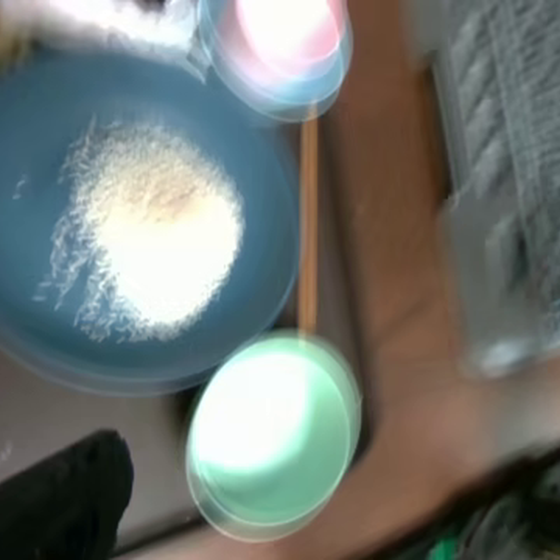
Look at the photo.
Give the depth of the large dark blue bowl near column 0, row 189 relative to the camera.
28.8 cm.
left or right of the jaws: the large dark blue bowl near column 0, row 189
Left.
